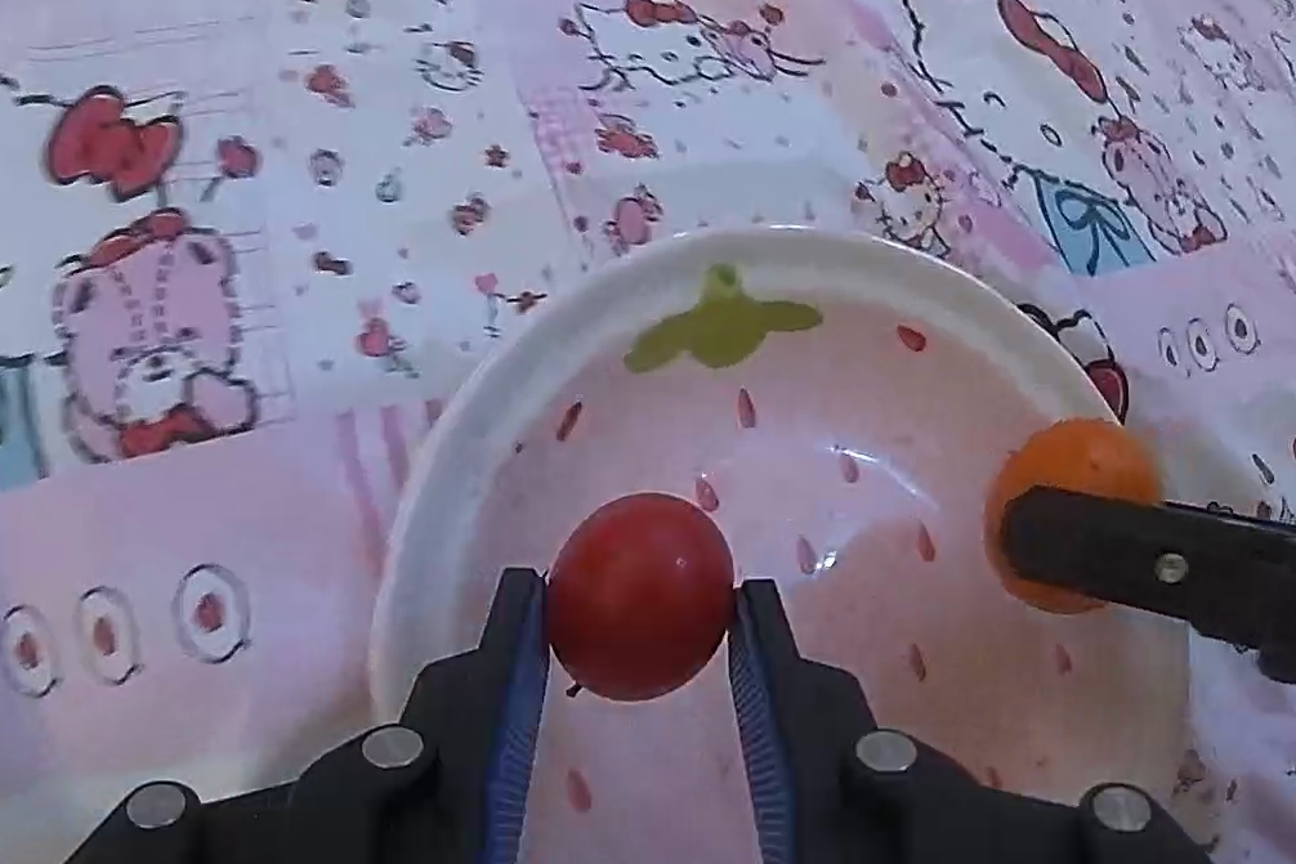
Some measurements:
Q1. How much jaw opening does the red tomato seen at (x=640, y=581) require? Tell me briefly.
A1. Somewhere near 1.1 inches.

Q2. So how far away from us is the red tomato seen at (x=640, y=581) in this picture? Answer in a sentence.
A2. The red tomato seen at (x=640, y=581) sits about 4.2 inches away.

